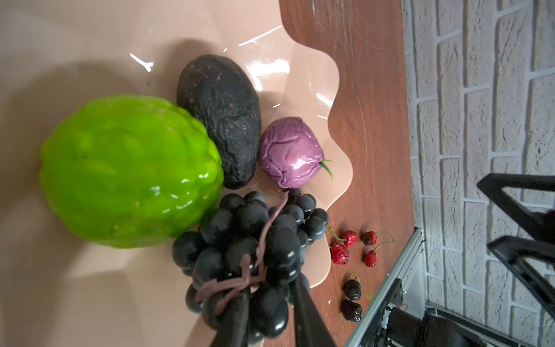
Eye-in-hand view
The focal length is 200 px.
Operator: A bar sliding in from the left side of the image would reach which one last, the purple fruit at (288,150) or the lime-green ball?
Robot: the purple fruit
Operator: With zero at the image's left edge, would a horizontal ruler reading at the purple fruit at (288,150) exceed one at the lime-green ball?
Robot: yes
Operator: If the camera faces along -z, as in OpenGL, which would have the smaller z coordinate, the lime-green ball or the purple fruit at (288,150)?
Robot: the purple fruit
